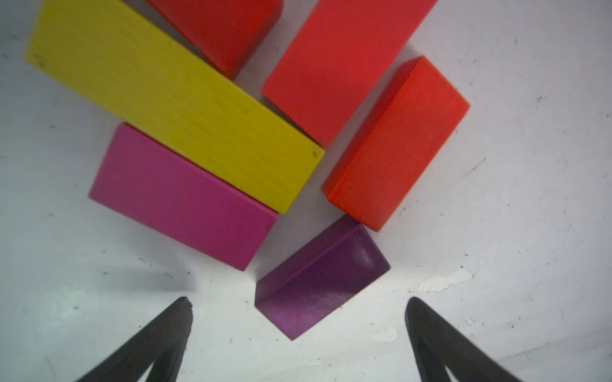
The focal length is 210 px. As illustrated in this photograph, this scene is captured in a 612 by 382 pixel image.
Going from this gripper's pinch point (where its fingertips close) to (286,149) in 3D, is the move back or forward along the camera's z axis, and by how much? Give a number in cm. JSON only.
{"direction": "back", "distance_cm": 1.9}

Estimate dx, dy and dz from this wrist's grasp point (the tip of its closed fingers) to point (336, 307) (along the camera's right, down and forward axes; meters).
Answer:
(0.016, 0.001, 0.003)

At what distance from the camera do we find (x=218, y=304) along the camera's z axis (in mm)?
107

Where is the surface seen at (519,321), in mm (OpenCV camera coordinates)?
(149, 85, 146)

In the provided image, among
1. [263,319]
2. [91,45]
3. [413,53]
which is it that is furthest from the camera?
[263,319]

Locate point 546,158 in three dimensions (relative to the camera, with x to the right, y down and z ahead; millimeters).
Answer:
(126, -14, 110)

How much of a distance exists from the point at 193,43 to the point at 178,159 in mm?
34

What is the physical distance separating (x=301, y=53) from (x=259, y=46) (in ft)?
0.068

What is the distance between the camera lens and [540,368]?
166mm

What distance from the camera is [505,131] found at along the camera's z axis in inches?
4.03

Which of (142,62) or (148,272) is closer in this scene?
(142,62)

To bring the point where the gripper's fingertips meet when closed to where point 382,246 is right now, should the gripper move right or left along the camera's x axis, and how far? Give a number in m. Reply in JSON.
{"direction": "right", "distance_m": 0.042}

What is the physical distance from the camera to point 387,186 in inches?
3.39

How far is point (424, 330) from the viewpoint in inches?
3.27

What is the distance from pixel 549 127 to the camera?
0.105 metres

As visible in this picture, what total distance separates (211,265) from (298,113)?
76 millimetres

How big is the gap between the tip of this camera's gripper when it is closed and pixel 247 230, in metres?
0.043

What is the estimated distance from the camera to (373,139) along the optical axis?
0.261 feet

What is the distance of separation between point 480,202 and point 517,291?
7.4 cm

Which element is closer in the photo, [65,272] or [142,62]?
[142,62]

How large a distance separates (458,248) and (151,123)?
0.153 metres

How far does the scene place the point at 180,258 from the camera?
0.321 feet

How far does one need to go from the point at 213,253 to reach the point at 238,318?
4.9 cm

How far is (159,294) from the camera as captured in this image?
0.102 metres

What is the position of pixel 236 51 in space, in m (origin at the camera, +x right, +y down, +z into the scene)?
(-0.020, -0.039, 0.066)

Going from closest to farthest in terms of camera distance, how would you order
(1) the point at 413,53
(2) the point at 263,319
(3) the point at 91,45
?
1. (3) the point at 91,45
2. (1) the point at 413,53
3. (2) the point at 263,319
